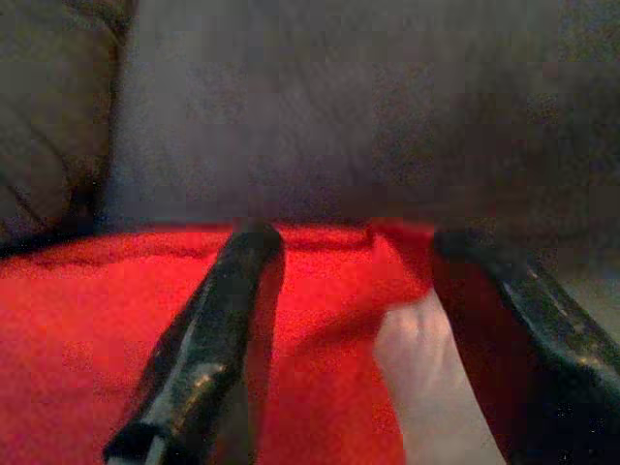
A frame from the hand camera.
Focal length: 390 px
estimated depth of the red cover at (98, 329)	15.6cm
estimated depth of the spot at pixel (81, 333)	15.6cm
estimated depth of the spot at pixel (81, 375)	14.6cm
